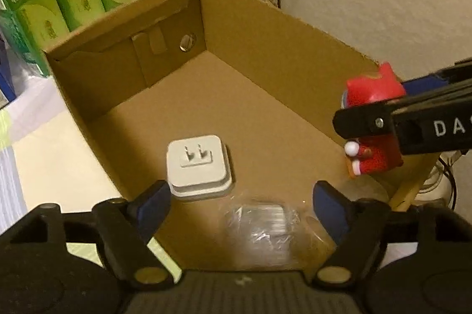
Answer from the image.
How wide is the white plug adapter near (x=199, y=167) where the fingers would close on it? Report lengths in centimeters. 6.1 cm.
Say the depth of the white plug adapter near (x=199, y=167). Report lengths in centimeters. 30.1 cm.
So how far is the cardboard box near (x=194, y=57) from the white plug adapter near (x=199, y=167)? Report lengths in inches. 7.8 in.
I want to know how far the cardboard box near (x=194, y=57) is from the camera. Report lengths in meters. 0.447 m.
